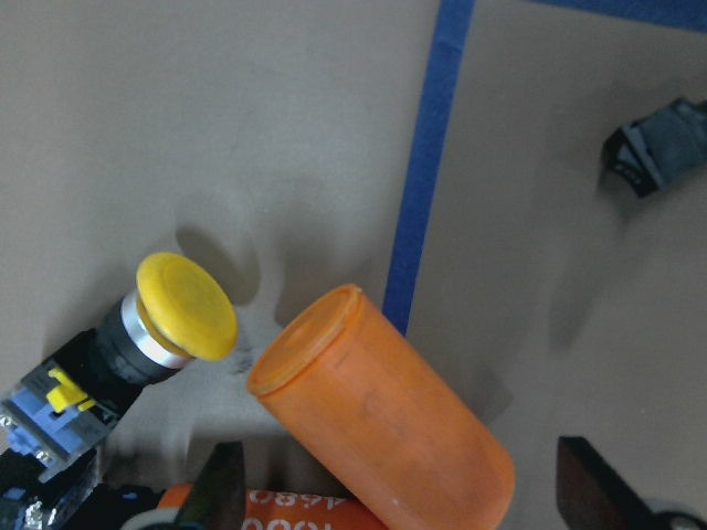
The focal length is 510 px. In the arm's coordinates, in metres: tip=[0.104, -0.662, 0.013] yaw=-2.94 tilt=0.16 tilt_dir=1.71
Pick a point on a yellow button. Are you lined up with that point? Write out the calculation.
Yellow button: pixel (190, 309)
Where the gripper would land: (396, 450)
Error right in the picture: about -0.060 m
Error up in the picture: about 0.048 m
Picture right, in the arm's axes = (cos(yaw), sin(yaw)) = (cos(-2.94), sin(-2.94)) = (-0.980, -0.200)
Picture up, in the arm's axes = (-sin(yaw), cos(yaw)) = (0.200, -0.980)
Move = error right * picture right + error up * picture up = -0.060 * (-0.980, -0.200) + 0.048 * (0.200, -0.980) = (0.068, -0.035) m
Goal = tip + move = (0.104, -0.662) + (0.068, -0.035) = (0.172, -0.697) m
Distance to move = sqrt(0.068^2 + (-0.035)^2) = 0.076 m
Lined up (within 0.02 m)? 0.076 >= 0.02, so no
